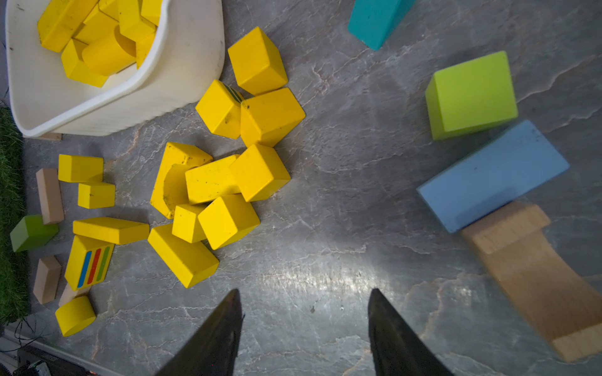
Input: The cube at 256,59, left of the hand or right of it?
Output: left
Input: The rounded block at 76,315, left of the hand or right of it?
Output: left
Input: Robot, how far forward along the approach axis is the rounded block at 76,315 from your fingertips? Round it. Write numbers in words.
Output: four inches
